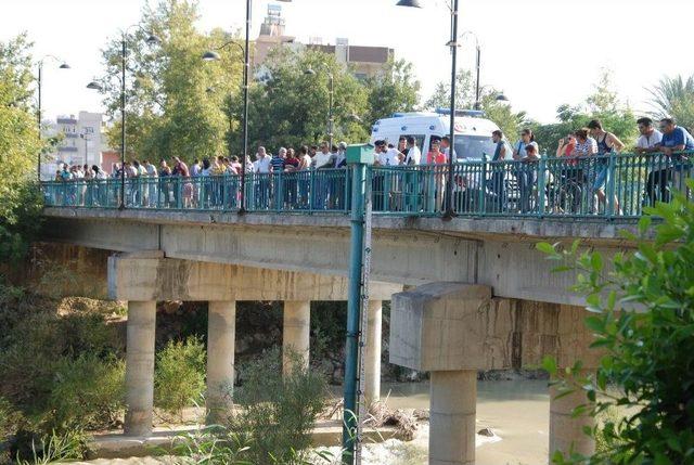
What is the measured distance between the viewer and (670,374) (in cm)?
455

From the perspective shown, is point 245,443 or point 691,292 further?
point 245,443

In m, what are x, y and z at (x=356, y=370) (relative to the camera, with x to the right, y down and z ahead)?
(0.12, 1.76, 15.26)

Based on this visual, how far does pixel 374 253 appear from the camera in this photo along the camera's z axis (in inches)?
747

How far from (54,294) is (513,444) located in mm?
17779

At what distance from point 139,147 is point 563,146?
42.2m

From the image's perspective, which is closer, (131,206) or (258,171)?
(258,171)

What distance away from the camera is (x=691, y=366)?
455 centimetres

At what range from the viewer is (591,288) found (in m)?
5.25

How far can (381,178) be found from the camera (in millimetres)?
17469

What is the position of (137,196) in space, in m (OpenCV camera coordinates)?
(-5.33, -0.91, 30.27)

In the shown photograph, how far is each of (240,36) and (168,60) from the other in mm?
6501

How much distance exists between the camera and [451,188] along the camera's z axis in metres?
15.4

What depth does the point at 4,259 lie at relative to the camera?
128 feet

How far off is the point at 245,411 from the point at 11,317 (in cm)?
2291

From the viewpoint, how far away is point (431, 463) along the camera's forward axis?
1612 centimetres

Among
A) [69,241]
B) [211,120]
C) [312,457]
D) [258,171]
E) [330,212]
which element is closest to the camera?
[312,457]

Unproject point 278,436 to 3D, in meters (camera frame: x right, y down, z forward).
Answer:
(-0.87, 2.56, 14.97)

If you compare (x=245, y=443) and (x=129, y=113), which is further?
(x=129, y=113)

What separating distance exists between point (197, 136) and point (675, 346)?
156 feet

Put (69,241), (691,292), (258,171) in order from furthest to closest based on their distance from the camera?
1. (69,241)
2. (258,171)
3. (691,292)

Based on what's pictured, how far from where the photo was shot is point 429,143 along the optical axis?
2500cm

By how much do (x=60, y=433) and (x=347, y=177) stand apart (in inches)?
441
